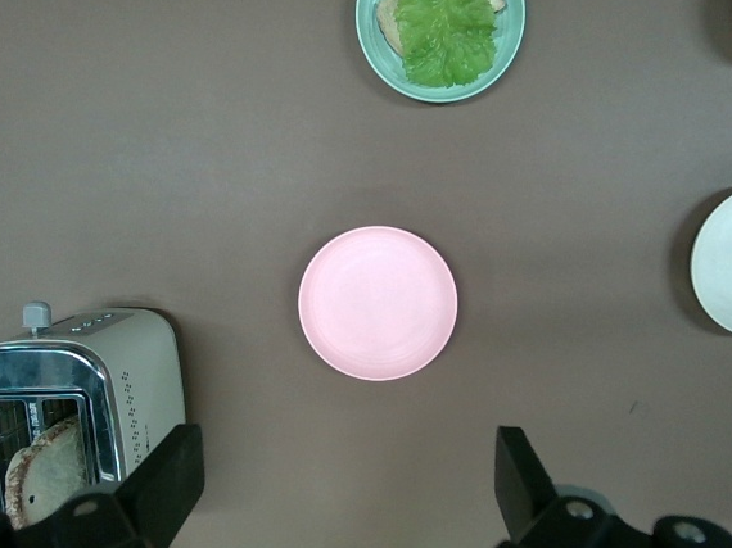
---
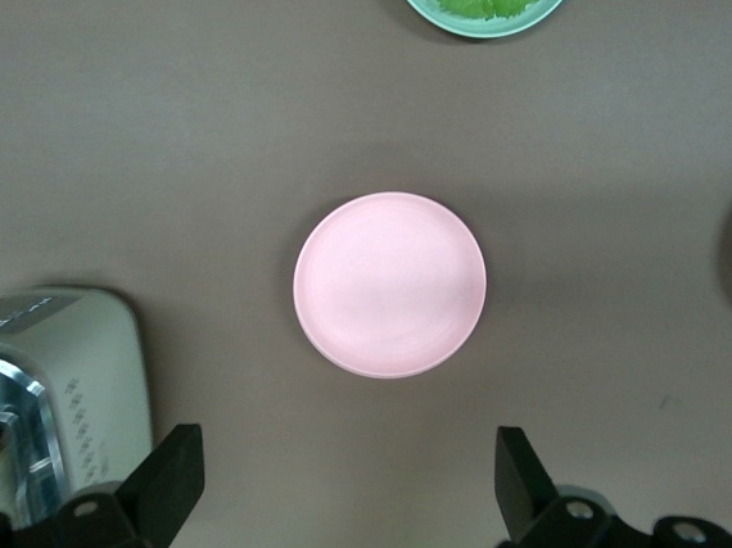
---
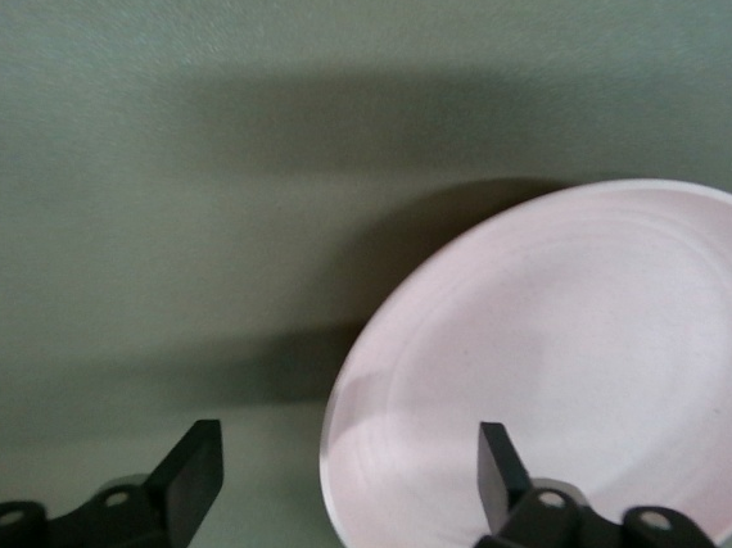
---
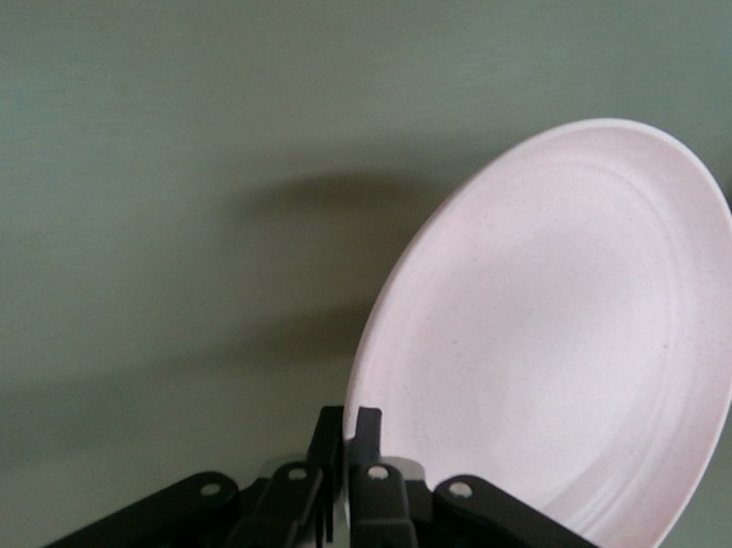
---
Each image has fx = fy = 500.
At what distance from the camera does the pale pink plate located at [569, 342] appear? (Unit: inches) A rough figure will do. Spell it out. eight inches
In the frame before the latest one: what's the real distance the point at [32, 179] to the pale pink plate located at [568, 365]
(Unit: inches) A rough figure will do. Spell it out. eight inches
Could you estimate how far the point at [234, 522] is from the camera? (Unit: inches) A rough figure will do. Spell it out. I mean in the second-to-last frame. eight inches
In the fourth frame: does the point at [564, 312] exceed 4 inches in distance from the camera yes
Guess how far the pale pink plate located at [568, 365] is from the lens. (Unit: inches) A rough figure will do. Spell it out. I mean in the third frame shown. eight inches
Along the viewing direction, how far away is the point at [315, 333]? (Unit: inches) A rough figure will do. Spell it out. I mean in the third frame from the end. twenty-one inches
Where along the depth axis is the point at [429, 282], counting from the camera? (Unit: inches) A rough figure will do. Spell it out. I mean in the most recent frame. seven inches
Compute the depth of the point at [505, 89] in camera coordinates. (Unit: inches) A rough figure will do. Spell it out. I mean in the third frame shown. six inches
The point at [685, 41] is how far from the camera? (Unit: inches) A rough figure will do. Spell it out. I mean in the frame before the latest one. six inches
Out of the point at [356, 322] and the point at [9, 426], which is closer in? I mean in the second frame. the point at [9, 426]
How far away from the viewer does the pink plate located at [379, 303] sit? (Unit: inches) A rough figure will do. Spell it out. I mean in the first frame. twenty-five inches
